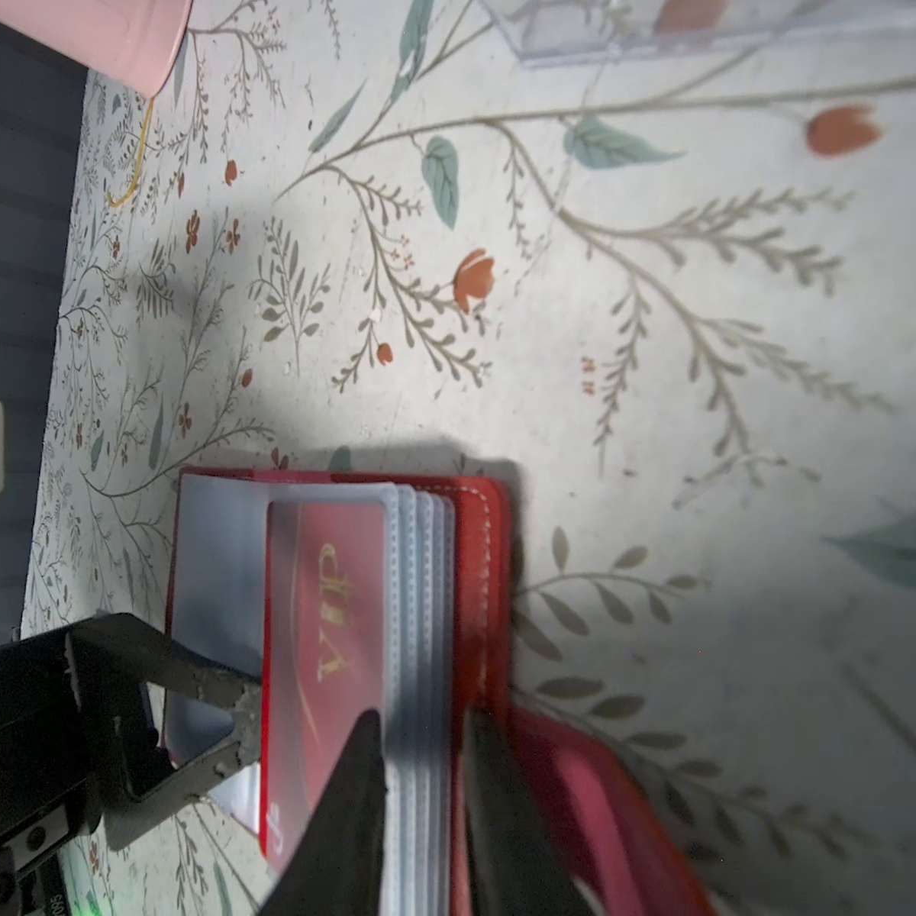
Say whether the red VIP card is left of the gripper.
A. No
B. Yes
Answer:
B. Yes
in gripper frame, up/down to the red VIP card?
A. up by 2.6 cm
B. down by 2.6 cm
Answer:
A. up by 2.6 cm
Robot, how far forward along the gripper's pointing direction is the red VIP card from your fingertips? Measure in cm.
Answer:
2.4 cm
